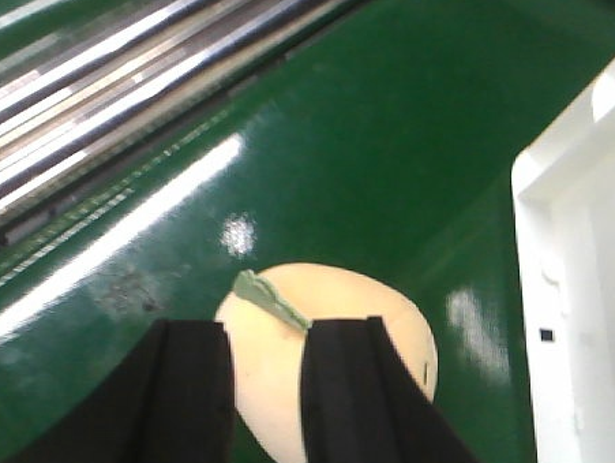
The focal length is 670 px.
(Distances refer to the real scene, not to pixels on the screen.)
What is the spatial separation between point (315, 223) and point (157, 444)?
0.27 metres

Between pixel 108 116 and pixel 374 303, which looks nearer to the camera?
pixel 374 303

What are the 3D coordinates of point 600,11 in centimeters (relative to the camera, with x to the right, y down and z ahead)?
(18.7, -14.1, 43.5)

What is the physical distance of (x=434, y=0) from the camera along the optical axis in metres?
0.42

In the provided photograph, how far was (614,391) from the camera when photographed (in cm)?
29.1

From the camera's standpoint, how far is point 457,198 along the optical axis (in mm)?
364

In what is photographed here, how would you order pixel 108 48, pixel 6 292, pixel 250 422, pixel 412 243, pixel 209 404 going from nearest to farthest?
pixel 209 404, pixel 250 422, pixel 6 292, pixel 412 243, pixel 108 48

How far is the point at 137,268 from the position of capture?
0.33 meters

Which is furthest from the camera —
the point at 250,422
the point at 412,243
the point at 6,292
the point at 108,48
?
the point at 108,48

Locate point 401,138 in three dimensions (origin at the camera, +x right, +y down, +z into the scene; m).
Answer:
(0.052, -0.052, 0.375)

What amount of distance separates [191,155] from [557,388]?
0.697 feet

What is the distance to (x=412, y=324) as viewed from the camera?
295mm

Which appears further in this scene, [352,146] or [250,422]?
[352,146]

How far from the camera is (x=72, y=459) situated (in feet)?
0.23

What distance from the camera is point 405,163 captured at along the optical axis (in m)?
0.37

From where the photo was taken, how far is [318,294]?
0.29 m

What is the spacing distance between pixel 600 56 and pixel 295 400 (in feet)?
0.97

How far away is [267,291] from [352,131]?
0.13 meters

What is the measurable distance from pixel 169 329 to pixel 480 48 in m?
0.36

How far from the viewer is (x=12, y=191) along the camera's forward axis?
34.1 cm

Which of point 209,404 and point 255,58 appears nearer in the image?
point 209,404

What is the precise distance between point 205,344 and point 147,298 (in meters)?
0.23

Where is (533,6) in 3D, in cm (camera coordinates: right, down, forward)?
(14.4, -14.4, 43.0)
